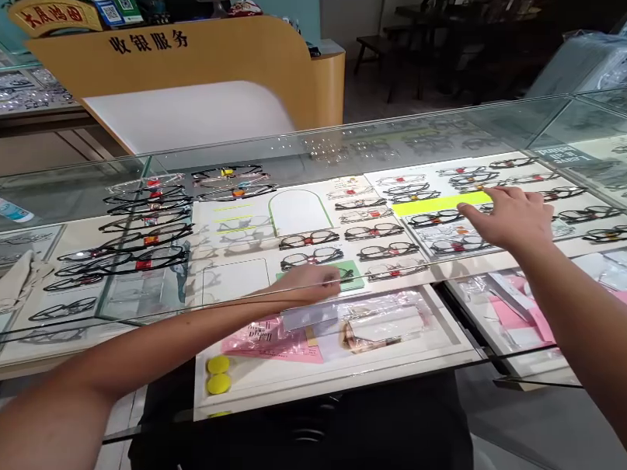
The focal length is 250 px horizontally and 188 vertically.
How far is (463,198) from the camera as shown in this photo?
2.294 feet

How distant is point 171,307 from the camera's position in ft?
1.687

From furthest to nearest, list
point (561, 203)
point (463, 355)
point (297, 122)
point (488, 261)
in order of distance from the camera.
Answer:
1. point (297, 122)
2. point (561, 203)
3. point (488, 261)
4. point (463, 355)

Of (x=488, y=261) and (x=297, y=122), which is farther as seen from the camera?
(x=297, y=122)

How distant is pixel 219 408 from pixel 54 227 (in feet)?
2.676

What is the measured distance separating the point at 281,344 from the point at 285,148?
2.827 ft

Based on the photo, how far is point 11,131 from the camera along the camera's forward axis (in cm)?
165.9

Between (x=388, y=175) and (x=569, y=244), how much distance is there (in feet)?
1.657

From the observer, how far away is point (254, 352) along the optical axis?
20.07 inches

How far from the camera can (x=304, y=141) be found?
3.182 ft

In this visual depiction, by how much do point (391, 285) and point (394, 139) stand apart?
2.376ft

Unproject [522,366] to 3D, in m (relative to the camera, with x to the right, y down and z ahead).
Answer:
(0.373, 0.313, 0.443)

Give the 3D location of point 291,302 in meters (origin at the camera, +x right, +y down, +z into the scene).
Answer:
(-0.034, 0.133, 0.366)

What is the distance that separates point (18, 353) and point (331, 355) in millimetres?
638

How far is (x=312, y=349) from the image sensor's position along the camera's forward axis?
0.506 metres

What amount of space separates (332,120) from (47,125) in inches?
73.86

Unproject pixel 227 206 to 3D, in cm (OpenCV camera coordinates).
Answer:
(-25.3, -11.2, 72.1)

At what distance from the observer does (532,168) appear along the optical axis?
778 millimetres

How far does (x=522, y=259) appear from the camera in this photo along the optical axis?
0.315m

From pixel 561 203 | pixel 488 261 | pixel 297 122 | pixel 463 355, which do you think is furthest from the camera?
pixel 297 122

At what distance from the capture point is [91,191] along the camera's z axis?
852 mm

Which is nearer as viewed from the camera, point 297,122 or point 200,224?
point 200,224
